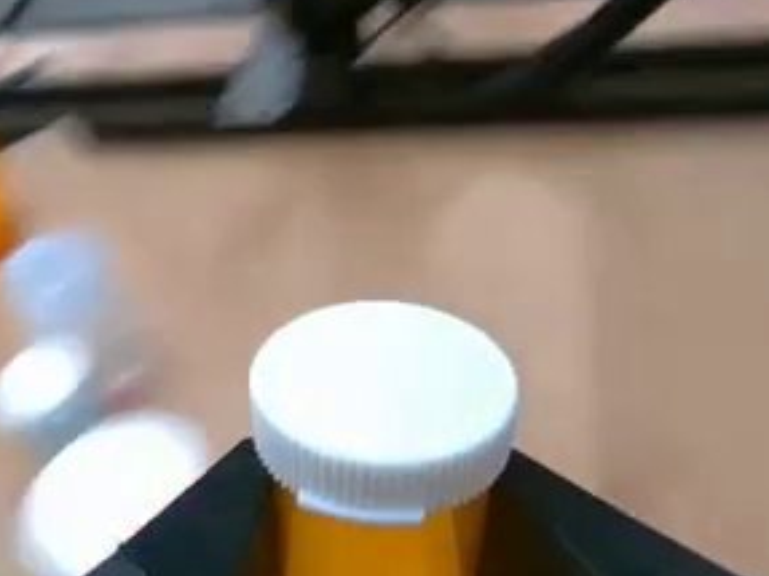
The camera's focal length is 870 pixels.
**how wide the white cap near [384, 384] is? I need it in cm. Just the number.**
2.6

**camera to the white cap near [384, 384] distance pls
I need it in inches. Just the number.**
3.5

